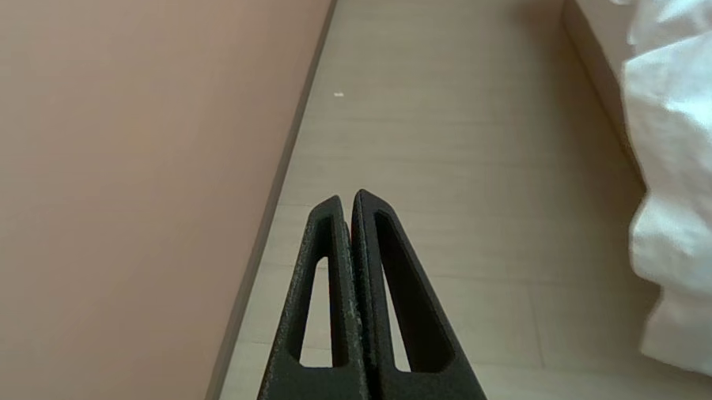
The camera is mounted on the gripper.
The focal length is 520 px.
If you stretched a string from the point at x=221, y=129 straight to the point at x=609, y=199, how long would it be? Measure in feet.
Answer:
Approximately 3.0 ft.
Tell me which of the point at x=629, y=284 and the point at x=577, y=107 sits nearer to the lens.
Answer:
The point at x=629, y=284.
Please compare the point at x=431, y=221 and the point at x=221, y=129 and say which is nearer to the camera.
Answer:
The point at x=221, y=129.
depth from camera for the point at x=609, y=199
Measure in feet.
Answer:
Approximately 4.1 ft.
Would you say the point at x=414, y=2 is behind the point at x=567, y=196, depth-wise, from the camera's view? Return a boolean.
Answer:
True
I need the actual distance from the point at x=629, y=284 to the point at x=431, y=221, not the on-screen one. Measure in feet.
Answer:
Approximately 1.4 ft.
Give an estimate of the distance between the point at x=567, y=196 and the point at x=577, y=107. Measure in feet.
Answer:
Approximately 1.3 ft.
